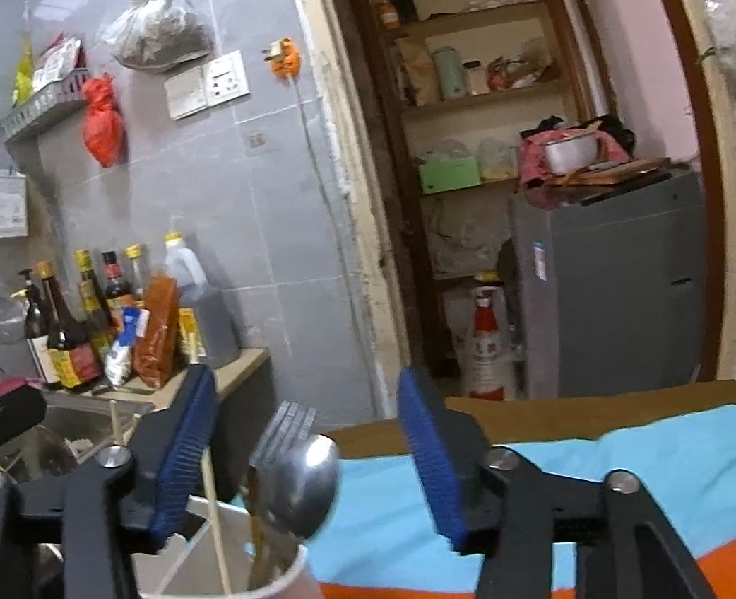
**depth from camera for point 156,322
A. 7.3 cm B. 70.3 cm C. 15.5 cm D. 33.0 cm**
B. 70.3 cm

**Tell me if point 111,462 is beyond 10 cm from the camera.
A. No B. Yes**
A. No

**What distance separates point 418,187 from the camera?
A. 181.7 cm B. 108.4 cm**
A. 181.7 cm

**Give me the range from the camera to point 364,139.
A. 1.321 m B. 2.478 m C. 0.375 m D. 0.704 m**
D. 0.704 m

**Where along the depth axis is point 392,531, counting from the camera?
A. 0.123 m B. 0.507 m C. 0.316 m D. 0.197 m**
C. 0.316 m

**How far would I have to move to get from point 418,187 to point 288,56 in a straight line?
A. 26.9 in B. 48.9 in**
B. 48.9 in

